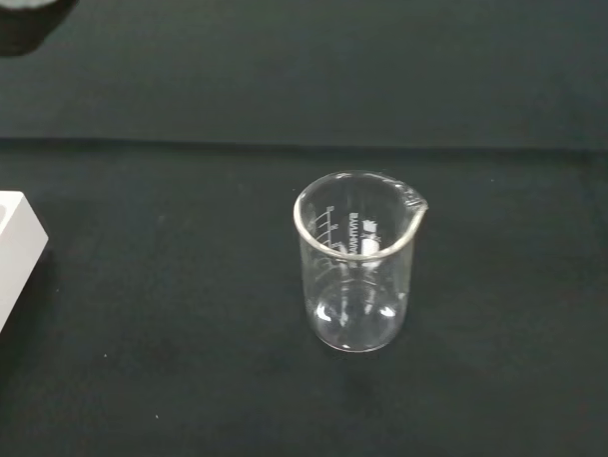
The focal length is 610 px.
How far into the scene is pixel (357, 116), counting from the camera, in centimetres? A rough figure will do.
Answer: Somewhere near 55 centimetres.
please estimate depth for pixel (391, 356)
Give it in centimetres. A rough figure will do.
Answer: Approximately 38 centimetres.
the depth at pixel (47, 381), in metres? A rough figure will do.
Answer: Depth: 0.38 metres.
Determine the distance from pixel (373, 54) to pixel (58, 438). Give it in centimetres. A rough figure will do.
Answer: ~45 centimetres
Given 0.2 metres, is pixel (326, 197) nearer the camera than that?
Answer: No
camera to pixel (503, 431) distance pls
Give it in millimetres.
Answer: It's about 342 millimetres away.
